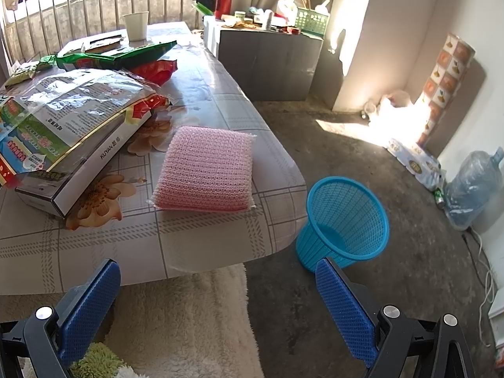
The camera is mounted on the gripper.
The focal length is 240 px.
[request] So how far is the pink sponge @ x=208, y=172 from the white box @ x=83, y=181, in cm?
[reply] Roughly 11.8 cm in a straight line.
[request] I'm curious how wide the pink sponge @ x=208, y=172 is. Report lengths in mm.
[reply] Around 77 mm across.
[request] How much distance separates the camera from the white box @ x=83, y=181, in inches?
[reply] The depth is 7.9 in.
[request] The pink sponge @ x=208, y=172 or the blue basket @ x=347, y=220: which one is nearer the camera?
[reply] Should be the pink sponge.
